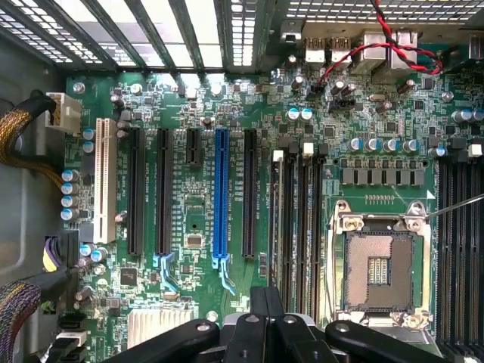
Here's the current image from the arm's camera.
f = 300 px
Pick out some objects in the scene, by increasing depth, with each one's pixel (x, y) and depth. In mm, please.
white power connector: [66, 118]; 199 mm
white PCI slot: [106, 140]; 203 mm
black PCIe slot: [318, 162]; 206 mm
blue PCIe slot: [220, 256]; 208 mm
black PCIe slot: [136, 172]; 209 mm
black RAM slot: [193, 135]; 210 mm
black PCIe slot: [165, 136]; 211 mm
black PCIe slot: [250, 165]; 214 mm
black PCIe slot: [303, 169]; 215 mm
black PCIe slot: [287, 226]; 218 mm
black PCIe slot: [445, 290]; 218 mm
black RAM slot: [272, 229]; 219 mm
green computer motherboard: [363, 148]; 220 mm

